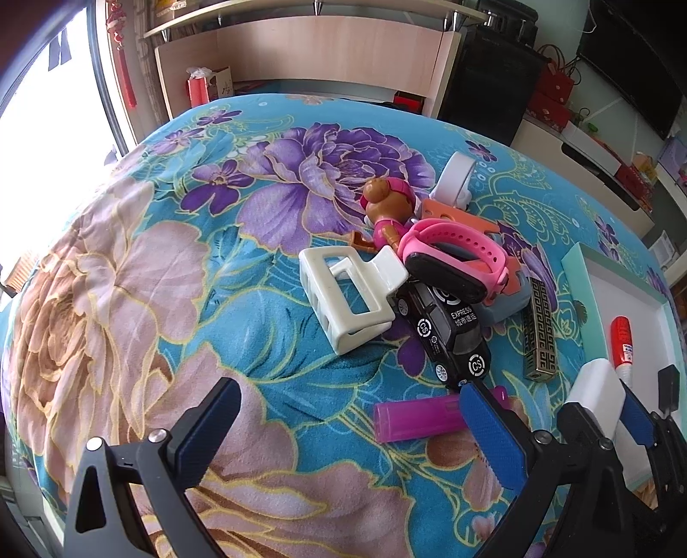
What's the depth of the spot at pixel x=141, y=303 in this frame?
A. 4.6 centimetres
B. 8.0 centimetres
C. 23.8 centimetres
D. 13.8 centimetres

D

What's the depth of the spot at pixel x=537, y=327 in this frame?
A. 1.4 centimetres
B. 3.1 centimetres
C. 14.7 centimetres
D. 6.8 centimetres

C

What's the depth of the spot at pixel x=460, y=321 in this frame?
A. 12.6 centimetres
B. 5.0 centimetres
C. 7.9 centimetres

A

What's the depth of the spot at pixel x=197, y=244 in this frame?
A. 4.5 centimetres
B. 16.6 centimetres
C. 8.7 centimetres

B

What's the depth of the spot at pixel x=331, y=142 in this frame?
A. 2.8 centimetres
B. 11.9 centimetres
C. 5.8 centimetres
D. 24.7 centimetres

D

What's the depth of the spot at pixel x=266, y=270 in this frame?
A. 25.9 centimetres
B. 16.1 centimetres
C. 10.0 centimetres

B

